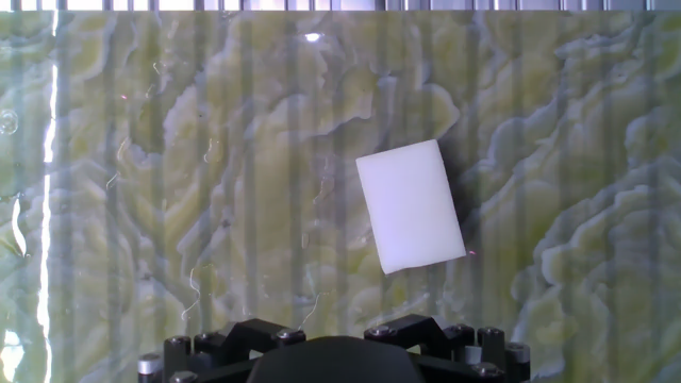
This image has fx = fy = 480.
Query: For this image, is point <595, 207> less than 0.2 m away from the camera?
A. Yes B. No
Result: B. No
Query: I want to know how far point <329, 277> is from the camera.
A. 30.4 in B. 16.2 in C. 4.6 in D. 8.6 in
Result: B. 16.2 in
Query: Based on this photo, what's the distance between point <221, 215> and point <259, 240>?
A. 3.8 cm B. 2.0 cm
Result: A. 3.8 cm
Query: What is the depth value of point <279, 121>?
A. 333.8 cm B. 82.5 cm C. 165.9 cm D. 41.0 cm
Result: D. 41.0 cm
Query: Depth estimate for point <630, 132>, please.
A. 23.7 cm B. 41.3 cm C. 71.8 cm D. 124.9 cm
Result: B. 41.3 cm
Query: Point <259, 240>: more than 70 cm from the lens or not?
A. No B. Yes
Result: A. No
